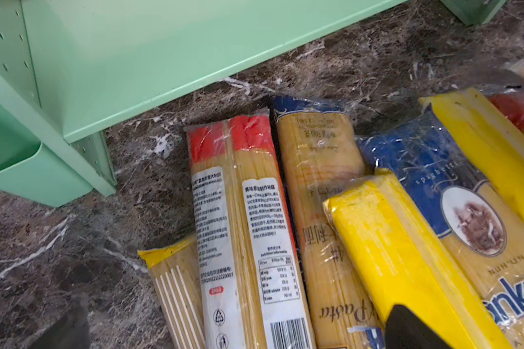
> Would a small move of the gripper to the camera's left take it farther from the blue-topped packet near [521, 293]?
Yes
> A mislabeled point sits on the red-ended packet near [254, 139] although it was supposed to mark the blue-topped packet near [521, 293]. Is the mistake an offset to the left or right?
Left
